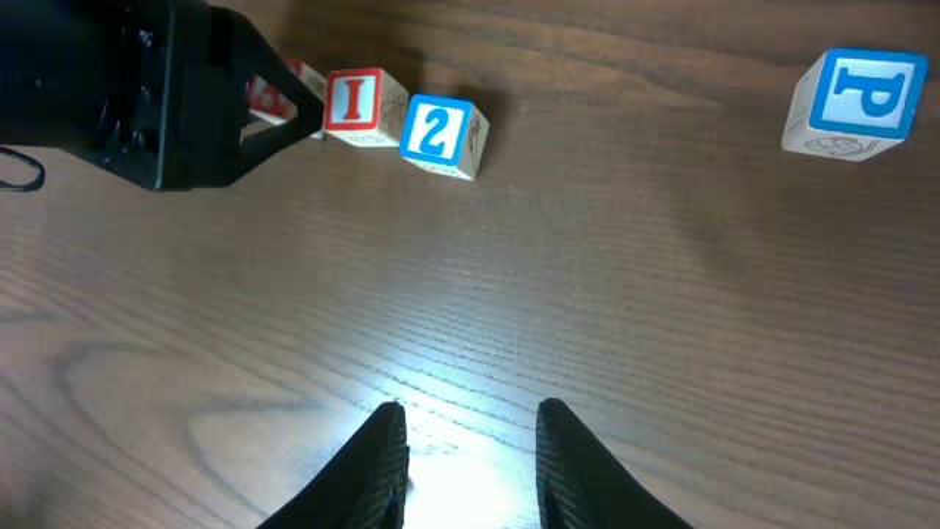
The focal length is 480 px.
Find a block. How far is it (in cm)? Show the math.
Pixel: (857, 96)
Opposite edges: (846, 158), (863, 49)
Size in pixels = sqrt((863 - 846)^2 + (158 - 49)^2) = 110 px
Physical size: about 4.0 cm
Distance from the camera = focal length * physical size / size in pixels = 480 * 4.0 / 110 = 17.5 cm
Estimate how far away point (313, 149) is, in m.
0.266
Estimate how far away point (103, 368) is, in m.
0.311
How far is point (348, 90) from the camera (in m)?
0.225
